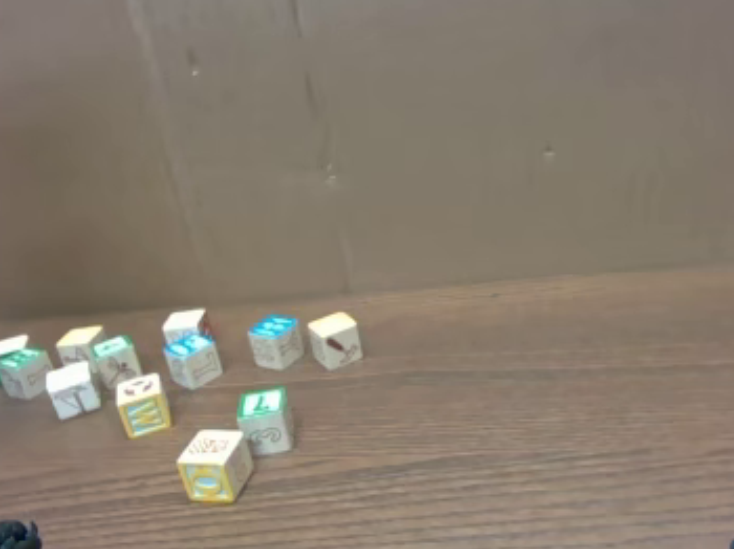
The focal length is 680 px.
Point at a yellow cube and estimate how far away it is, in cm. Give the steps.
Pixel: (141, 399)
Endpoints: (134, 377), (150, 430)
Size in pixels = sqrt((150 - 134)**2 + (430 - 377)**2) = 55 px
True size ~ 3.9 cm
Depth = focal length * true size / size in pixels = 680 * 3.9 / 55 = 48.2 cm
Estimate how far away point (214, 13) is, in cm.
56.3
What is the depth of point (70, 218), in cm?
67.4
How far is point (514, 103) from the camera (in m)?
0.563
